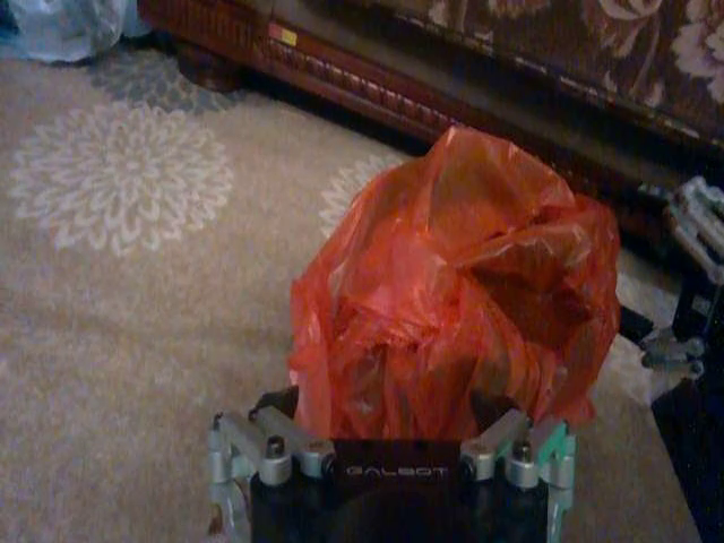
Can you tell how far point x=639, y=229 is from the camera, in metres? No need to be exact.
0.86 m
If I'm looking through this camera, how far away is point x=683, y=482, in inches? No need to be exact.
23 in
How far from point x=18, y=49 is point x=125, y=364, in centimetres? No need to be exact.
59 cm
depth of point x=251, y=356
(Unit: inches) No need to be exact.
20 in
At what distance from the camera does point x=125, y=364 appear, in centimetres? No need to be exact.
45 cm
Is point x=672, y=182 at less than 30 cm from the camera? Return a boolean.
false
